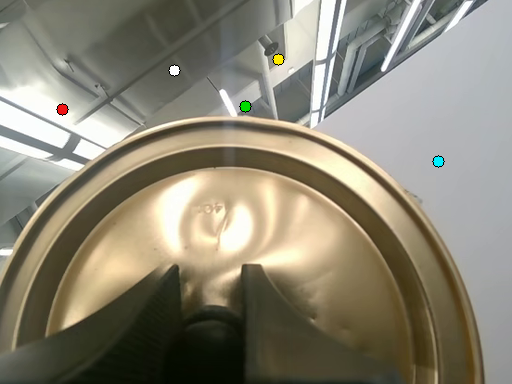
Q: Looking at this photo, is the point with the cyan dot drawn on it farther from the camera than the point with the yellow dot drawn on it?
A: No
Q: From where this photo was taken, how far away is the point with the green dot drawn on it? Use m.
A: 3.0 m
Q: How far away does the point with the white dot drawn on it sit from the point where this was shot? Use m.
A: 1.9 m
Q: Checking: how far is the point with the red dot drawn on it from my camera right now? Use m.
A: 1.7 m
